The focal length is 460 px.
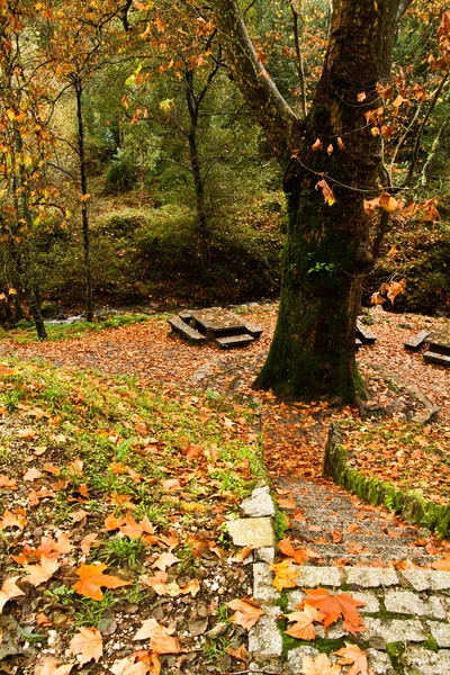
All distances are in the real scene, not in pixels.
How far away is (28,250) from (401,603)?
12.0 m

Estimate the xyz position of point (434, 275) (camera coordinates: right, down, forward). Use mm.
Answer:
(7373, -2194, 16156)

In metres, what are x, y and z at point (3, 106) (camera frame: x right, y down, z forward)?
(-2.83, -2.96, 5.89)

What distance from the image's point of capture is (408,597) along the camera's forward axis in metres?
2.21

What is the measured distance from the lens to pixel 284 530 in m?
2.98

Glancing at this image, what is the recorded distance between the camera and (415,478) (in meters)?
4.31

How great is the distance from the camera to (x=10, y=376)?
414 centimetres

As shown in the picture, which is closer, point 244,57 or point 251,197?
point 244,57

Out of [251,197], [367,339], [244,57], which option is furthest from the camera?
[251,197]

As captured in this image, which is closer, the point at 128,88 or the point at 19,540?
the point at 19,540

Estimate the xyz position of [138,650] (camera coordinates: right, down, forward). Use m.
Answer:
(-0.37, 1.34, 1.96)

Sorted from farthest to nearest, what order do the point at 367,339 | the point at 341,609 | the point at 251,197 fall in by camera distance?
the point at 251,197, the point at 367,339, the point at 341,609

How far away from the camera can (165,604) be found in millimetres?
2189

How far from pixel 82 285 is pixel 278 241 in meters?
7.79

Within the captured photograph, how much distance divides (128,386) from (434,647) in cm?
443

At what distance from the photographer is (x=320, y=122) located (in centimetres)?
634

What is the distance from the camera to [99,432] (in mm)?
3762

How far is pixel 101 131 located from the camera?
2434 cm

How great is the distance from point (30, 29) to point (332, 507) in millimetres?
16394

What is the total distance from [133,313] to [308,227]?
33.5 feet

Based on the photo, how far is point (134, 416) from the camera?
4508 mm

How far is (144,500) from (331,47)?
618 centimetres

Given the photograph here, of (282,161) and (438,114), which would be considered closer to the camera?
(282,161)
